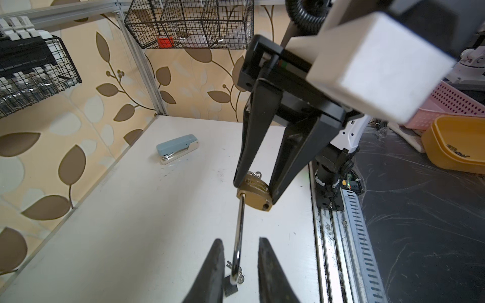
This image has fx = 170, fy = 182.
- So how far is the pale blue stapler seen at <170, 149> from the brass padlock seen at <253, 187>?
- 53 centimetres
- What does the brass padlock measure across?
- 3 centimetres
- Checking: how far is the pale blue stapler from my camera right now?
- 60 centimetres
